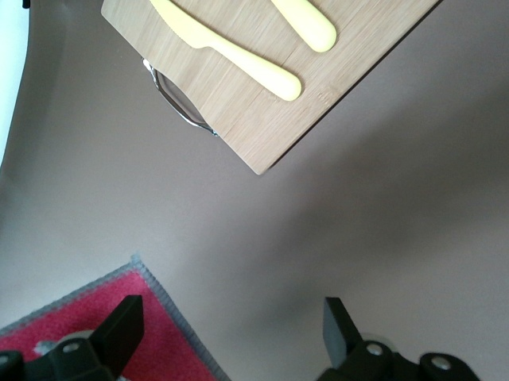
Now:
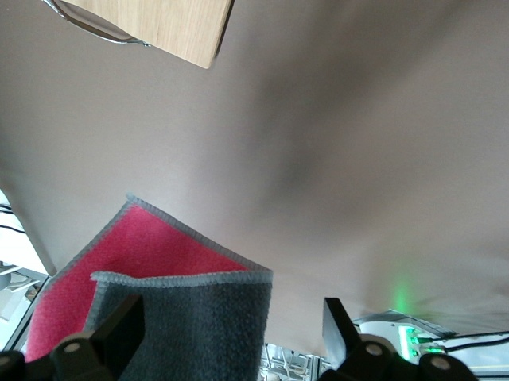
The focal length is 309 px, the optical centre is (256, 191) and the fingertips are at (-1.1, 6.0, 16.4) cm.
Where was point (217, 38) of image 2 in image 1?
[279, 155]
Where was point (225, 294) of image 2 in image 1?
out of view
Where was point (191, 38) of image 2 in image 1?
[257, 145]
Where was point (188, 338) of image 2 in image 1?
out of view
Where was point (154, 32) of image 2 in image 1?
[228, 127]
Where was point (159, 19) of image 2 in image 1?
[238, 120]
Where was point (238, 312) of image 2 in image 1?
out of view
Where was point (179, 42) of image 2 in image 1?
[245, 144]
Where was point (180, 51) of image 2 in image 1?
[242, 151]
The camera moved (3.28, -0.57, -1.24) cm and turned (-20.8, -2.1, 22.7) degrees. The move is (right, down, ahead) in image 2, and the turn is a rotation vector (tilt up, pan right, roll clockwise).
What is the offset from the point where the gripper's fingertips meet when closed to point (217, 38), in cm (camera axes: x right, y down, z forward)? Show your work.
Same point in image 1: (279, 155)
Lens distortion: small
Corrected for the turn = (279, 155) rotated by (20.8, 2.1, -22.7) degrees = (252, 24)
Disparity in x = 252 − 217 = 35 px
Pixels from centre = 252 − 256 = -4 px
Depth = (focal length × move right − pixels from centre × move ahead) ÷ disparity = (309 × 3.28 − (-4) × (-1.24)) ÷ 35 = (1013.52 − 4.96) ÷ 35 = 1008.56 ÷ 35 = 28.8 cm
Right of the camera ≈ -3.7 cm
Down from the camera ≈ -14.4 cm
From the fingertips = (right, down, depth) − fingertips = (-3.7, -14.4, 28.8) − (-1.1, 6.0, 16.4) = (-2.6, -20.4, 12.4) cm
Between the fingers? no
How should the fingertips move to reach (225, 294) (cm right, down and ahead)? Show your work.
Same point in image 1: out of view, so can't triangulate
Depth by eye ≈ 15.4 cm
Right of the camera = (x − centre x) × depth ÷ focal length = (225 − 256) × 15.4 ÷ 309 = -1.5 cm
Down from the camera = (y − centre y) × depth ÷ focal length = (294 − 191) × 15.4 ÷ 309 = 5.1 cm
From the fingertips = (right, down, depth) − fingertips = (-1.5, 5.1, 15.4) − (-1.1, 6.0, 16.4) = (-0.4, -0.9, -1.0) cm
Between the fingers? yes
